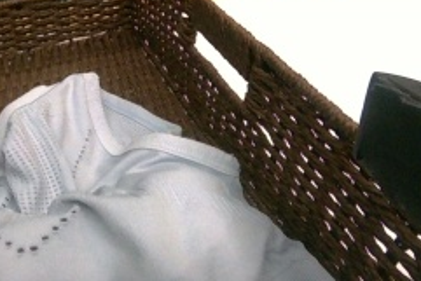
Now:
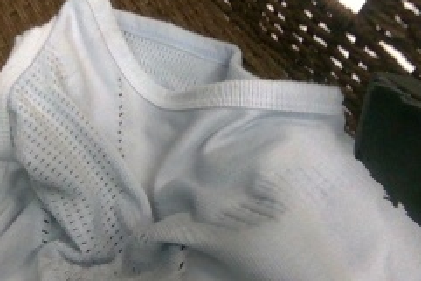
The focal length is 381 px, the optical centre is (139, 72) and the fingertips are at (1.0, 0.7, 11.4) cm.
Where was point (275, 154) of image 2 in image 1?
[162, 173]
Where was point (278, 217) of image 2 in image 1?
[141, 196]
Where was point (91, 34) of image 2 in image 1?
[79, 98]
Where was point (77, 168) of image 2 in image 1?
[37, 164]
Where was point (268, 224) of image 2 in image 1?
[133, 198]
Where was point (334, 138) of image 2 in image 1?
[218, 184]
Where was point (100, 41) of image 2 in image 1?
[84, 103]
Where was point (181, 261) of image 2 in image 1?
[75, 210]
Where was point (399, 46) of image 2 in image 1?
[264, 125]
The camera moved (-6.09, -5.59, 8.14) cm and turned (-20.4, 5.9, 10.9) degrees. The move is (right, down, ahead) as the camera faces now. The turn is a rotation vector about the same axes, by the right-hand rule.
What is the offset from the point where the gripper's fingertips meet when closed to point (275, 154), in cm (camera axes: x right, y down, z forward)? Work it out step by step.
Same point in image 1: (162, 173)
Lens distortion: small
Without the rotation = (162, 173) rotated by (20.4, -5.9, -10.9) degrees = (128, 33)
Shift in x = 128 − 275 = -147 px
Pixels from centre = 128 − 139 = -11 px
Depth = (focal length × move right − pixels from centre × move ahead) / shift = (381 × (-6.09) − (-11) × 8.14) / (-147) = (-2320.29 − (-89.54)) / (-147) = -2230.75 / (-147) = 15.2 cm
Right of the camera = (x − centre x) × depth / focal length = (275 − 139) × 15.2 / 381 = 5.4 cm
Down from the camera = (y − centre y) × depth / focal length = (154 − 72) × 15.2 / 381 = 3.3 cm
From the fingertips = (right, down, depth) − fingertips = (5.4, 3.3, 15.2) − (1.0, 0.7, 11.4) = (4.4, 2.6, 3.8) cm
Between the fingers? no
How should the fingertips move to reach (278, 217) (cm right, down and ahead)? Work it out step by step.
Same point in image 1: (141, 196)
Lens distortion: small
Without the rotation = (141, 196) rotated by (20.4, -5.9, -10.9) degrees = (112, 58)
Shift in x = 112 − 278 = -166 px
Pixels from centre = 112 − 139 = -27 px
Depth = (focal length × move right − pixels from centre × move ahead) / shift = (381 × (-6.09) − (-27) × 8.14) / (-166) = (-2320.29 − (-219.78)) / (-166) = -2100.51 / (-166) = 12.7 cm
Right of the camera = (x − centre x) × depth / focal length = (278 − 139) × 12.7 / 381 = 4.6 cm
Down from the camera = (y − centre y) × depth / focal length = (217 − 72) × 12.7 / 381 = 4.8 cm
From the fingertips = (right, down, depth) − fingertips = (4.6, 4.8, 12.7) − (1.0, 0.7, 11.4) = (3.6, 4.1, 1.3) cm
Between the fingers? no
